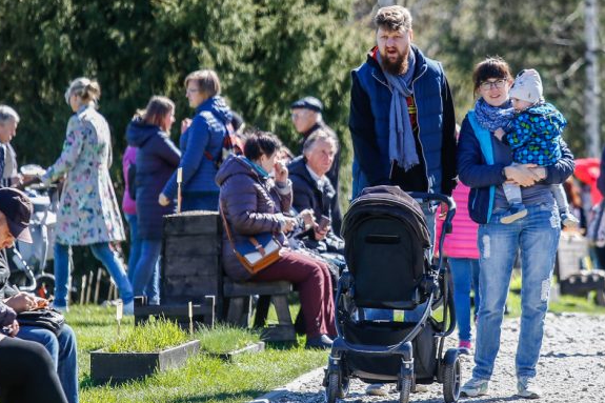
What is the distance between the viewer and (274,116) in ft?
115

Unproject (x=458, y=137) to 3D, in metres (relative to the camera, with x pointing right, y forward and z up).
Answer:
(1.02, 18.20, 0.42)

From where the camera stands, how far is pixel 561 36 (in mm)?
60912

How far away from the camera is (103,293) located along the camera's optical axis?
113 feet

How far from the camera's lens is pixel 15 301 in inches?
544

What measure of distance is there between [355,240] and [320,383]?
2580 mm

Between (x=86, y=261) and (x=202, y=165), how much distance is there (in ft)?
25.7

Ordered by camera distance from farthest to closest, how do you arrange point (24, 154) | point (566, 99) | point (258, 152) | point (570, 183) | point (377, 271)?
point (566, 99) > point (570, 183) > point (24, 154) > point (258, 152) > point (377, 271)

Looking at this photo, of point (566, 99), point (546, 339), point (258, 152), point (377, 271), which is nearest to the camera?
point (377, 271)

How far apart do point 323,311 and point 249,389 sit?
4268mm

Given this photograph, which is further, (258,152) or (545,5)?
(545,5)

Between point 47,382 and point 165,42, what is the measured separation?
20.8 metres

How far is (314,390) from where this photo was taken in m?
18.4

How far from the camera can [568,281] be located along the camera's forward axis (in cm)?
3762

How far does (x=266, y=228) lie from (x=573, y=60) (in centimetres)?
3967

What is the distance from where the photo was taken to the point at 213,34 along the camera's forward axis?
33.4m

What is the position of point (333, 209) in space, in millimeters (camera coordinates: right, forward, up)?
(277, 25250, -76)

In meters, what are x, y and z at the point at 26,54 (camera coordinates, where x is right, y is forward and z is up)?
(-3.35, 33.88, 1.79)

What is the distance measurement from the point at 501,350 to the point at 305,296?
199 centimetres

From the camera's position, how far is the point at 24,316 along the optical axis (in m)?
14.0

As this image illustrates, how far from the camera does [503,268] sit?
1781 cm

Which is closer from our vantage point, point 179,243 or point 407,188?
point 407,188

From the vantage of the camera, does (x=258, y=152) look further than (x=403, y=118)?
Yes
